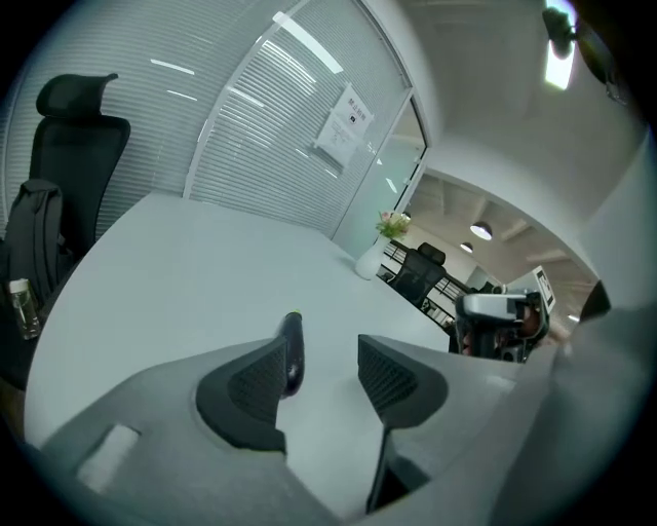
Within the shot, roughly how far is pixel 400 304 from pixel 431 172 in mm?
2286

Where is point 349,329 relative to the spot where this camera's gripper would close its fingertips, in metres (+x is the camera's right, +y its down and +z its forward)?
(0.042, 0.105, 0.234)

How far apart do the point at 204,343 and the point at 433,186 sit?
532.4 centimetres

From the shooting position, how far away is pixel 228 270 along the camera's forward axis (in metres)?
0.32

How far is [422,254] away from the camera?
5.769 ft

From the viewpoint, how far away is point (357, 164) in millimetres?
1112

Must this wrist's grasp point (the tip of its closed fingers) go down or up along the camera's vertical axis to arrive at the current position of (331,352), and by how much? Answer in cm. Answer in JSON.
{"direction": "down", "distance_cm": 11.4}

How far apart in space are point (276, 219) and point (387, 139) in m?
1.20

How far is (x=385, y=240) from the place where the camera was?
638 millimetres

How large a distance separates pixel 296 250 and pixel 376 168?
3.861 ft

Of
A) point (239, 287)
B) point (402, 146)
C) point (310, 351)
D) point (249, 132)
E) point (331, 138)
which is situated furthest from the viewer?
point (402, 146)

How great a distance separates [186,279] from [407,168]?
2.37 m

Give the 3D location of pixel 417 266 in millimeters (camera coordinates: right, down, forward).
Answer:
(1085, 60, 1736)

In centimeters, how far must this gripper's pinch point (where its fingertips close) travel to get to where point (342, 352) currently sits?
20.3

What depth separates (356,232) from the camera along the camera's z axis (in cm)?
164.6

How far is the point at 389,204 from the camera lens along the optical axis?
73.55 inches

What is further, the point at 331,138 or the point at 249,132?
the point at 331,138

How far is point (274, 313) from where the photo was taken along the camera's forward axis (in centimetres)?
28.6

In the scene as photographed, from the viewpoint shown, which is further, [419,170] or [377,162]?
[419,170]

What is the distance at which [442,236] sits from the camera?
4.64 metres

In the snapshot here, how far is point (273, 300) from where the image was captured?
318 millimetres

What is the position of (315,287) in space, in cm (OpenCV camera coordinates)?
(-3.6, 7.4, 44.3)

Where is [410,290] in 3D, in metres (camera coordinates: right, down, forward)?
(0.987, 0.345, 1.725)

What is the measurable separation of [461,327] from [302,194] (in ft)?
3.36

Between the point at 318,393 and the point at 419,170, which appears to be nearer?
the point at 318,393

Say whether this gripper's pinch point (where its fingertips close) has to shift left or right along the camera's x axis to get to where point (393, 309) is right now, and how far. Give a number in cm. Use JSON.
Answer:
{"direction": "right", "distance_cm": 23.7}

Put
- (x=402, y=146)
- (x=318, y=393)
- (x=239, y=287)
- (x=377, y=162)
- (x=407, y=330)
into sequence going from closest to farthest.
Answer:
(x=318, y=393) → (x=239, y=287) → (x=407, y=330) → (x=377, y=162) → (x=402, y=146)
